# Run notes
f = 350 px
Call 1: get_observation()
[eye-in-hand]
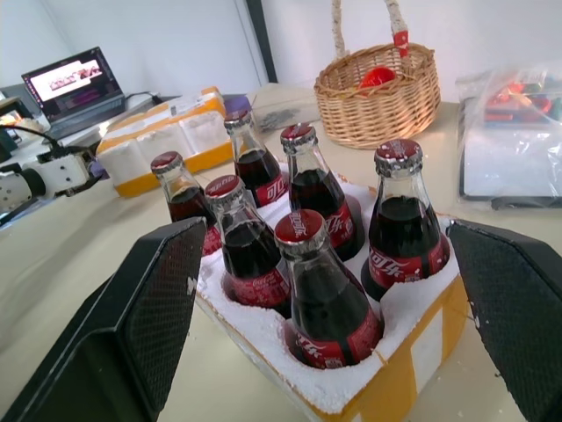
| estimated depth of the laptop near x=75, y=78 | 148.1 cm |
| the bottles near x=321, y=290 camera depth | 17.5 cm |
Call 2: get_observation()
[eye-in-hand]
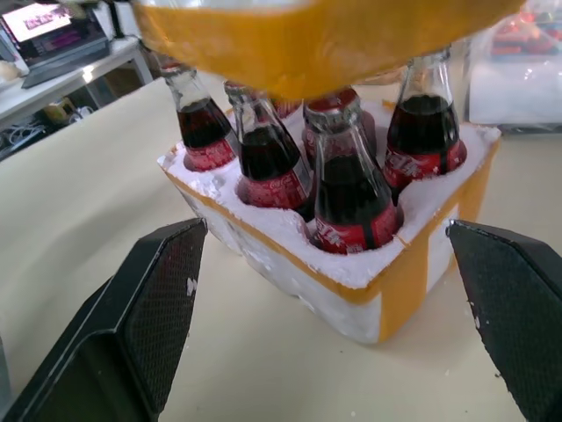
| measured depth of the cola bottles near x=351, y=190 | 18.0 cm |
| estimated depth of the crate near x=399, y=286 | 20.4 cm |
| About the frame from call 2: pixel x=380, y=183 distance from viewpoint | 18.5 cm |
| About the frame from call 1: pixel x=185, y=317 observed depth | 8.3 cm |
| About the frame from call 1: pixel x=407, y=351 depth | 19.4 cm |
